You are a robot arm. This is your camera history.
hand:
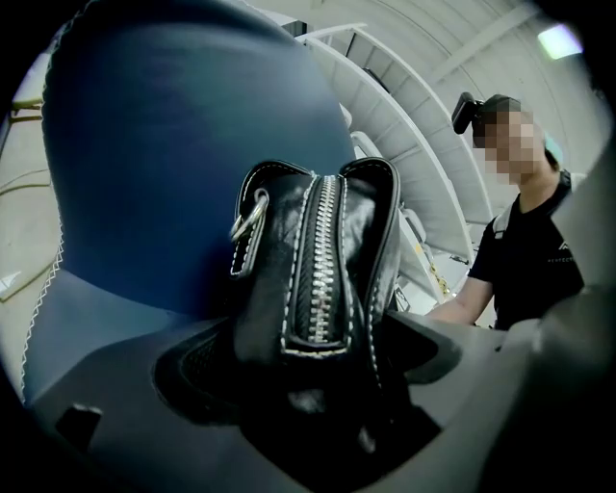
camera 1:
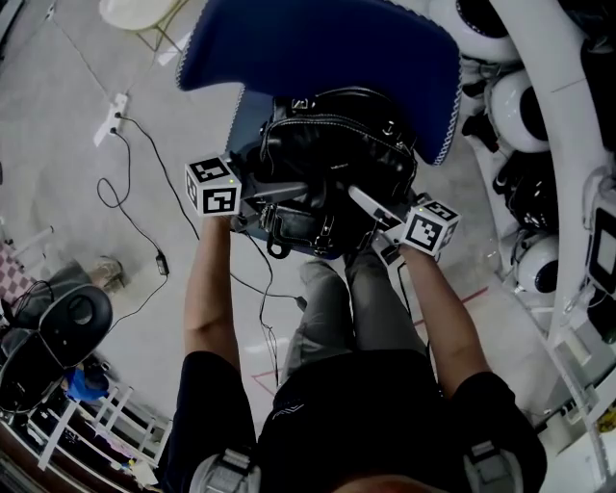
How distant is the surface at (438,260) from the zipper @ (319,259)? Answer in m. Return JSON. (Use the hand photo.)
{"result_m": 1.746}
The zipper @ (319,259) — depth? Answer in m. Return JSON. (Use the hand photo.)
{"result_m": 0.088}
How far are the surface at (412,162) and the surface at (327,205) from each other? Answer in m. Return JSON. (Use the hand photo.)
{"result_m": 1.082}
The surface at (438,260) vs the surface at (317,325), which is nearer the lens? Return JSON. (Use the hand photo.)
{"result": "surface at (317,325)"}
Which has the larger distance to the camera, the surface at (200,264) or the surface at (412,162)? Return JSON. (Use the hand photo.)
{"result": "surface at (412,162)"}
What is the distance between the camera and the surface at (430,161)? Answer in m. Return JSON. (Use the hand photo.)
{"result_m": 0.631}
